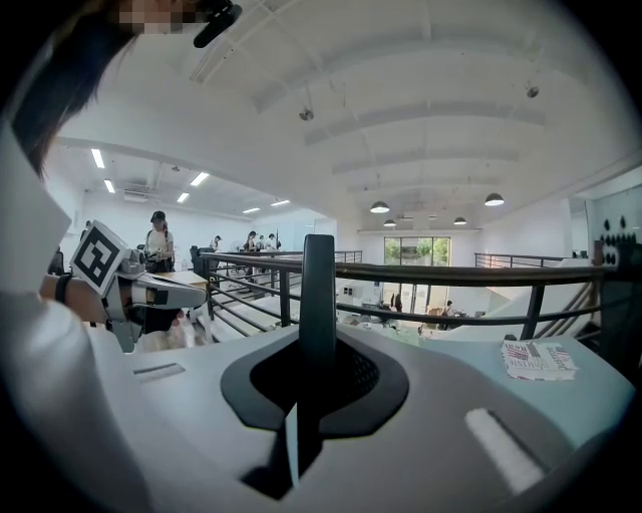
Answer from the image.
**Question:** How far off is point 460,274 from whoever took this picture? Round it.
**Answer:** approx. 0.5 meters

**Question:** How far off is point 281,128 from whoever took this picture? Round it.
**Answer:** approx. 2.4 meters

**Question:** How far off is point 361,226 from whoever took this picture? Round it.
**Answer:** approx. 6.4 meters

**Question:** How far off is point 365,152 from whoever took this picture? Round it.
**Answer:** approx. 3.2 meters

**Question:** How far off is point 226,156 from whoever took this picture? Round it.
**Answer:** approx. 1.8 meters

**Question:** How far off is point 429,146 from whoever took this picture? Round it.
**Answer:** approx. 2.6 meters

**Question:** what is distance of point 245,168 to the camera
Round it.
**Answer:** approx. 2.1 meters

